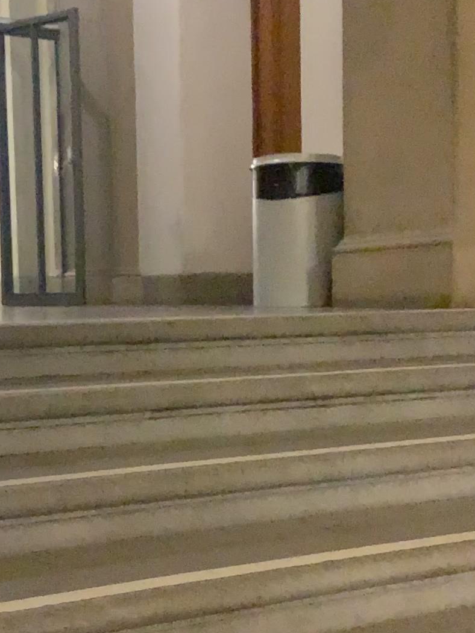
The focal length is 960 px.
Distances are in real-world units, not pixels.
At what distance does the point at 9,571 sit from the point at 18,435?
0.45 metres

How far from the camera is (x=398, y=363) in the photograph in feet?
9.80

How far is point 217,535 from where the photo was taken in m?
2.06

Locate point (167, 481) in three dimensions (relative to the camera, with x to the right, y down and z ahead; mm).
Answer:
(-160, 380, 2199)

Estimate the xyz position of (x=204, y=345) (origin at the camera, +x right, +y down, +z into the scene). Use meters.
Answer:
(-0.10, 0.09, 2.89)

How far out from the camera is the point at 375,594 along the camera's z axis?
1999 millimetres

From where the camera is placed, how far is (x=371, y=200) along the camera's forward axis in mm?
4014

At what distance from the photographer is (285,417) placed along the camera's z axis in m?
2.58

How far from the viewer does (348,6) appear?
4030 mm

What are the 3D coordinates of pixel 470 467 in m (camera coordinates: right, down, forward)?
(0.60, 0.39, 2.47)

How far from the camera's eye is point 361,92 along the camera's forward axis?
403 centimetres

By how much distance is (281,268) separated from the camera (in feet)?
14.9

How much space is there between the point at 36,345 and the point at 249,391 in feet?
1.98

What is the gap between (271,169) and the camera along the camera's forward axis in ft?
15.1
